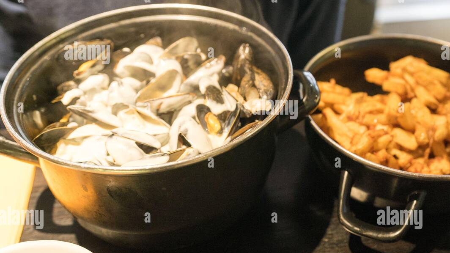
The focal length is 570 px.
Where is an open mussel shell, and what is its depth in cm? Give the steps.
Position in the image: (170, 102)
Endpoints: (138, 104), (196, 97)
Size in pixels = √((196 - 138)² + (104 - 97)²) = 58 px
Real size ≈ 4.1 cm
Distance = focal length × real size / size in pixels = 570 × 4.1 / 58 = 40.3 cm
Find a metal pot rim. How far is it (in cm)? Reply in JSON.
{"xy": [415, 175], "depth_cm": 36.7}
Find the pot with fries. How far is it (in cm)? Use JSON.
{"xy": [414, 125], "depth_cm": 42.8}
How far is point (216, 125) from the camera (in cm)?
38.8
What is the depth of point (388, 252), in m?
0.410
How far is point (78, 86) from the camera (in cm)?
42.3
